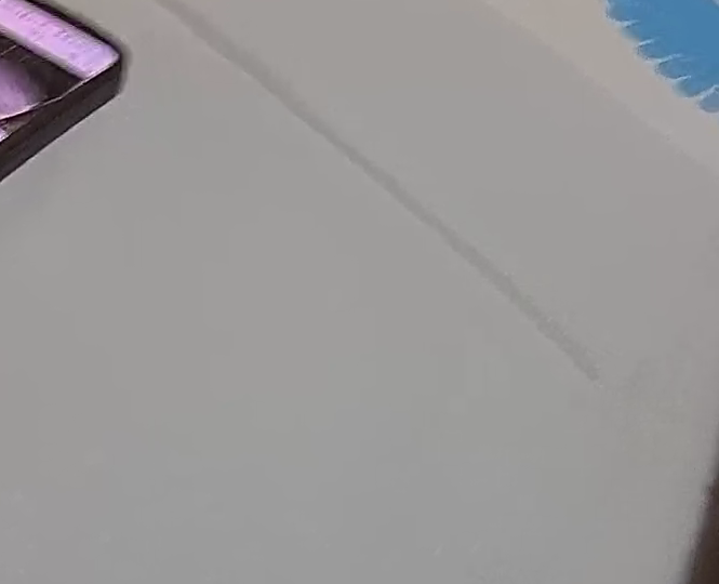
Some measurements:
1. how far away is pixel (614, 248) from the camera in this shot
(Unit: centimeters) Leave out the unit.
29.3
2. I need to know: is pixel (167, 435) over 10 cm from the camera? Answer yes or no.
Yes.
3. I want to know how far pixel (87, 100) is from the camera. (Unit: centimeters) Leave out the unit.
25.8
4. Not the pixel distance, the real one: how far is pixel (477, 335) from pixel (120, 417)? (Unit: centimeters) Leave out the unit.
11.1
